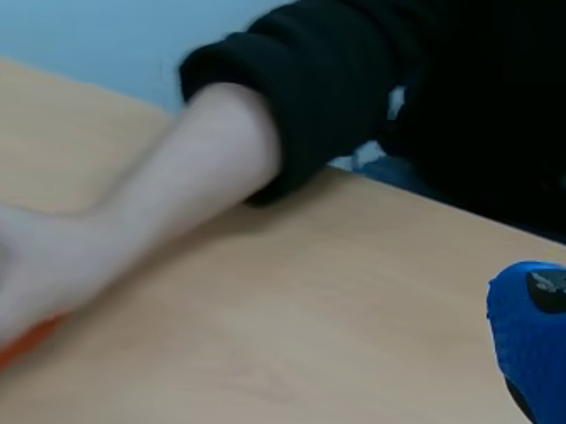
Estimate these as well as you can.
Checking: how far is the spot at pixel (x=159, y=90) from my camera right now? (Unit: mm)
1109mm
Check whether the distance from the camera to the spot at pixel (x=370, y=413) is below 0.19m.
no
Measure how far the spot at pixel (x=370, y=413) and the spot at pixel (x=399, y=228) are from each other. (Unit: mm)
205mm
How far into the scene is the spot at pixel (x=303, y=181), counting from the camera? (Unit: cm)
51.7cm
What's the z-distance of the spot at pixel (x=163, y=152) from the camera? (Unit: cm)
44.0cm
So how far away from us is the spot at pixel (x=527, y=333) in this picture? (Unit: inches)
4.0in
